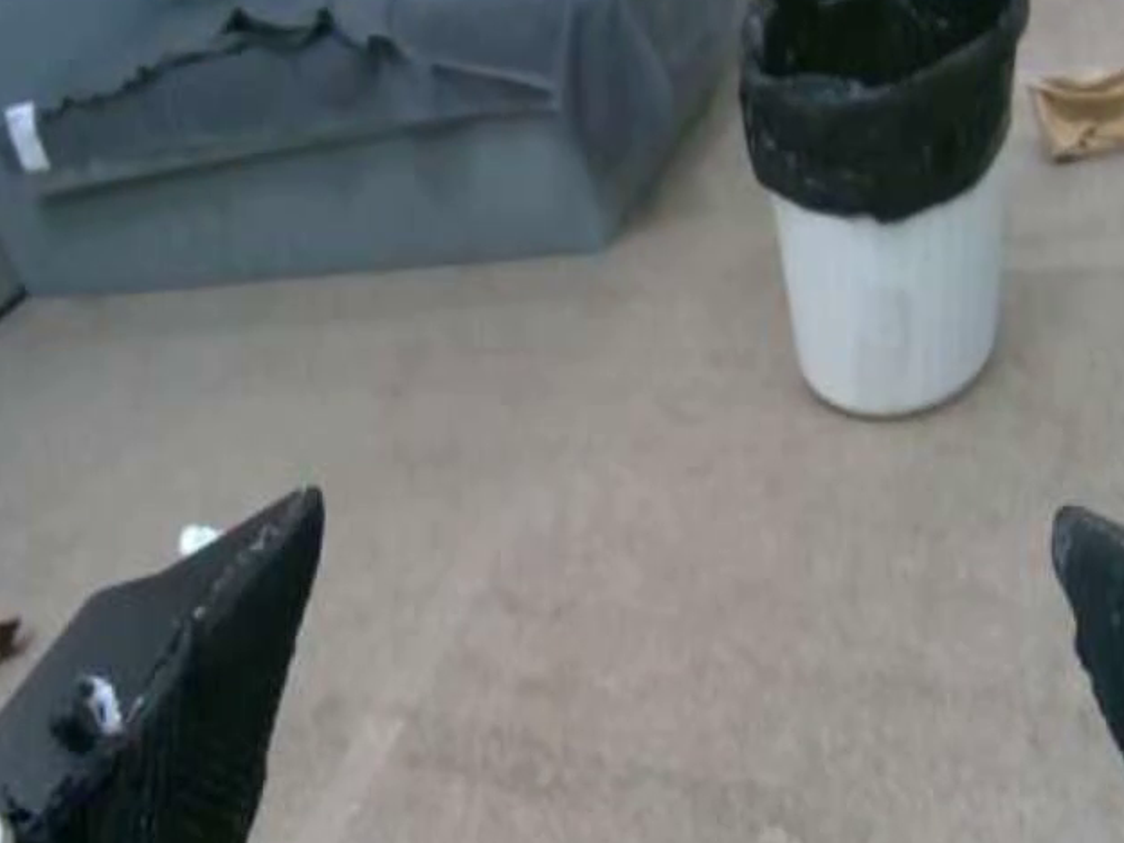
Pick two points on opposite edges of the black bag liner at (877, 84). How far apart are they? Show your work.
Physical size ≈ 22.1 cm
Endpoints: (741, 84), (1013, 84)
Size in the image = 1013 - 741 = 272 px
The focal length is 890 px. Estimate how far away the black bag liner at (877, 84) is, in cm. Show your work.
Depth = focal length * physical size / size in the image = 890 * 22.1 / 272 = 72.3 cm
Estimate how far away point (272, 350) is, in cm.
135.4
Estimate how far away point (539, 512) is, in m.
0.911
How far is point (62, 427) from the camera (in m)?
1.395
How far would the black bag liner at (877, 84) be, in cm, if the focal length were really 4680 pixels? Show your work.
Depth = focal length * physical size / size in the image = 4680 * 22.1 / 272 = 380.2 cm
